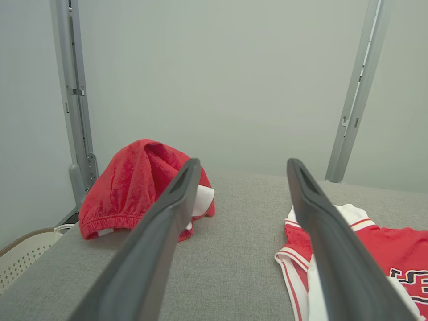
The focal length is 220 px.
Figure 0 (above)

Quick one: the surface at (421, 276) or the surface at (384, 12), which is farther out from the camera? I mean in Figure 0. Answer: the surface at (384, 12)
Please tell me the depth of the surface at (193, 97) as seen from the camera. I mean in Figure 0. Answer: 80.1 cm
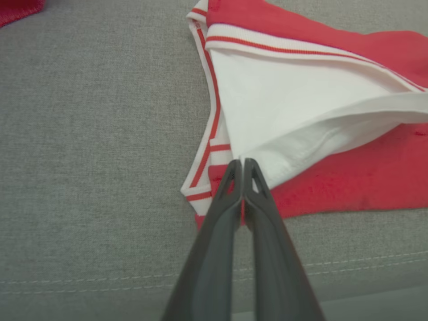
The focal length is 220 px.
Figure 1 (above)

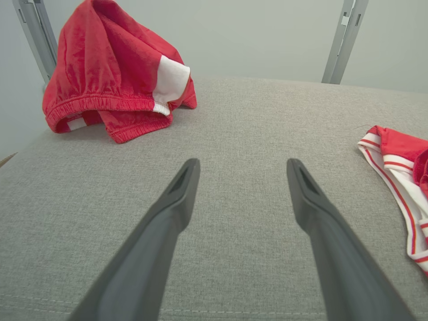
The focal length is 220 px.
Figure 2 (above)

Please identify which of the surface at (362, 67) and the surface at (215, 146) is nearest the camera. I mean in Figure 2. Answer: the surface at (215, 146)
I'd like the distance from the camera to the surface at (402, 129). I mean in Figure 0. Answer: 72.3 cm
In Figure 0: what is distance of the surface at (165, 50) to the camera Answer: 75.5 cm
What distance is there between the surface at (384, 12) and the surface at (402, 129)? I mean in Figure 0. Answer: 40.9 cm
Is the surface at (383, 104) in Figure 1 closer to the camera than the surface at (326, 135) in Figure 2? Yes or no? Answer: yes
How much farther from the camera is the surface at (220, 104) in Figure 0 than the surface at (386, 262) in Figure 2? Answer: 61.7 cm
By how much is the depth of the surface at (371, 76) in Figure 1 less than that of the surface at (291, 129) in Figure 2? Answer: 16.3 cm
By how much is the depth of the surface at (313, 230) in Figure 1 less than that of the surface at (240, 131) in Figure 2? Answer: 15.4 cm
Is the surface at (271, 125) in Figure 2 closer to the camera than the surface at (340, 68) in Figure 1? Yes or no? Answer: no
